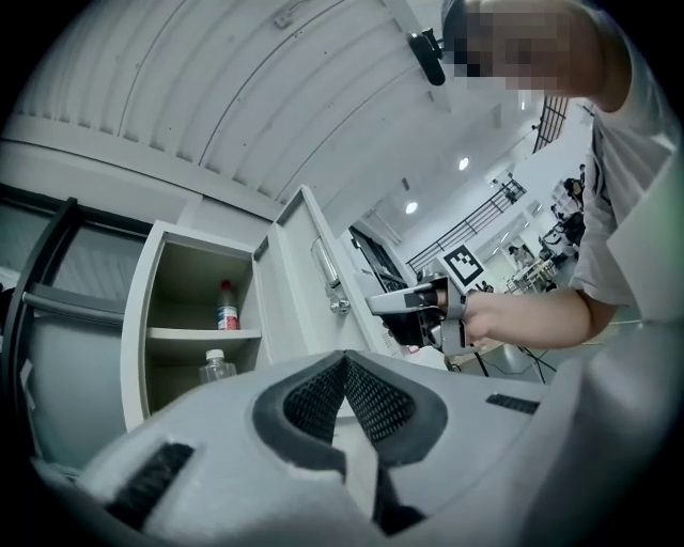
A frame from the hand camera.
Give me the range from the camera to point x=354, y=202. Answer in m. Roughly is fine. Just the number. 1.5
Judging by depth only, is point x=341, y=167 nearer to the viewer than point x=461, y=219? Yes.
Find the depth of point x=463, y=215. Answer in m. Roughly is fine. Just the number. 5.3
Tell me how far into the scene point x=390, y=279 sits, measured from the camera. Answer in m. Roughly is fine. Just the number. 4.3
What depth does the camera see point x=361, y=218 at (m)? Roughly is fine. Just the number. 4.9
Point x=461, y=219 and point x=390, y=279: distance (m)? Roughly is fine. Just the number. 4.2
Taking depth into account, what's the distance between point x=463, y=215 and point x=354, y=202 (m)? Roughly is fine. Just the number. 6.3
